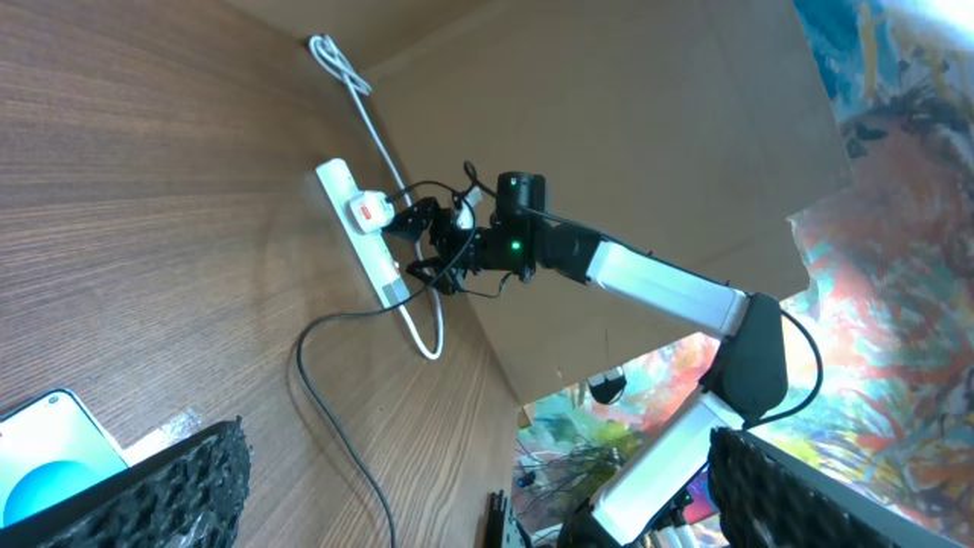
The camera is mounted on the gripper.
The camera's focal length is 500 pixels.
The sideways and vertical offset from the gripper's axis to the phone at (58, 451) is 195 mm left and 98 mm down.
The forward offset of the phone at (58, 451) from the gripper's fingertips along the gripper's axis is 94 mm.
